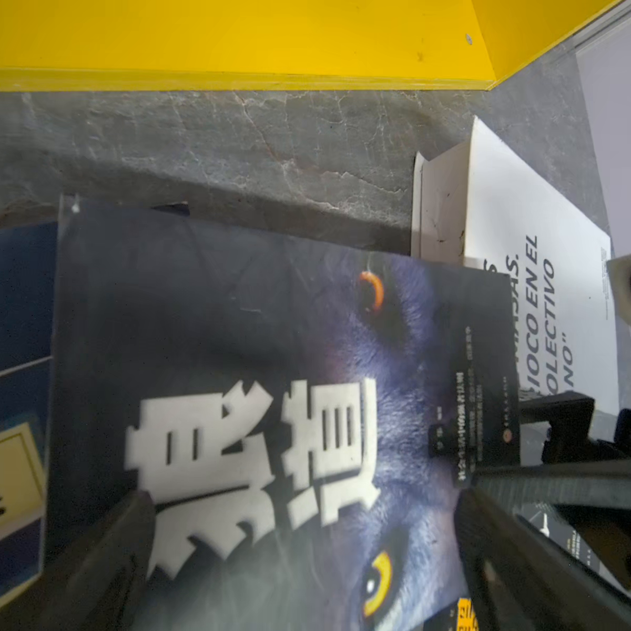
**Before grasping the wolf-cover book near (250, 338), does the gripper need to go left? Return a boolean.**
true

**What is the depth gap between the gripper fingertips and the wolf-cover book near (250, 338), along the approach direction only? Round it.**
Roughly 4 centimeters.

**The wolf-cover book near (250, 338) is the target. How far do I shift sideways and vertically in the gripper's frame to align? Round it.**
1 centimeter left and 3 centimeters up.

